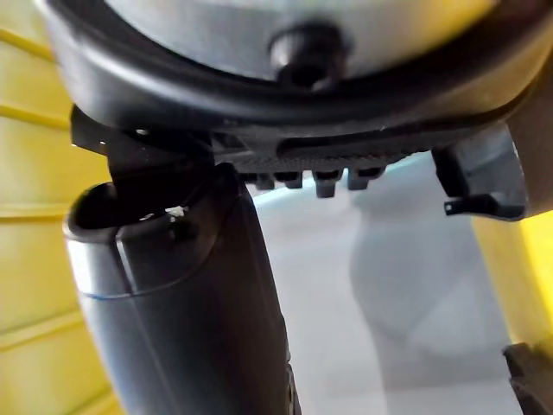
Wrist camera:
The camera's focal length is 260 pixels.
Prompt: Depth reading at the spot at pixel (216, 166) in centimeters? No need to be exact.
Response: 8

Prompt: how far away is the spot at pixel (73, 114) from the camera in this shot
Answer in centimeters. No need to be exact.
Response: 7

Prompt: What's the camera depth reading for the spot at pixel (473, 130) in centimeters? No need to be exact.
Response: 7

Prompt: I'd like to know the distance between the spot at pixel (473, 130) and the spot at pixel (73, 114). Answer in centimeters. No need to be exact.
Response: 10

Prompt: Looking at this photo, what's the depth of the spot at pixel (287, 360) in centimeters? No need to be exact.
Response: 9

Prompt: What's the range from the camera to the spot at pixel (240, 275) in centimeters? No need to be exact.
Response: 7

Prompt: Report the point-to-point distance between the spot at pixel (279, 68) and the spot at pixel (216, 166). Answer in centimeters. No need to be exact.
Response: 3

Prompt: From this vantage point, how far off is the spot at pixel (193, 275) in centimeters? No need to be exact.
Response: 6

